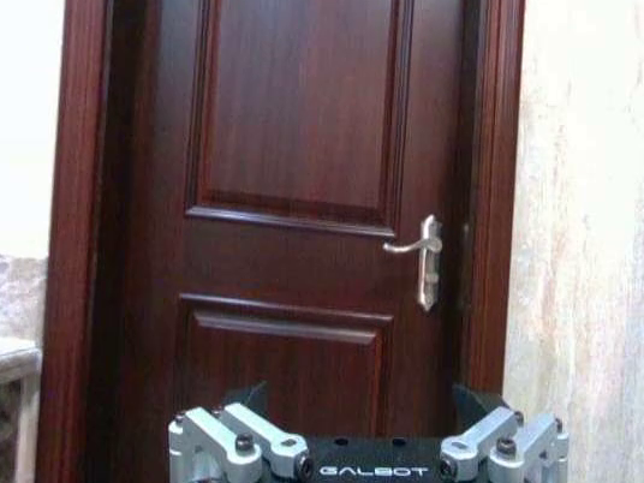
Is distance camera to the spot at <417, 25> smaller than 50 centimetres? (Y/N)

N

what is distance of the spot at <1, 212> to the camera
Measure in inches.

Estimated at 27.5 inches.

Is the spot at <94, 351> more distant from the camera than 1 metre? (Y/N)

N

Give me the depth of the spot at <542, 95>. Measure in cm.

Close to 69.3 centimetres.

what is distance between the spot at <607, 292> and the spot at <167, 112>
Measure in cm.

Best guess: 87.3 centimetres.

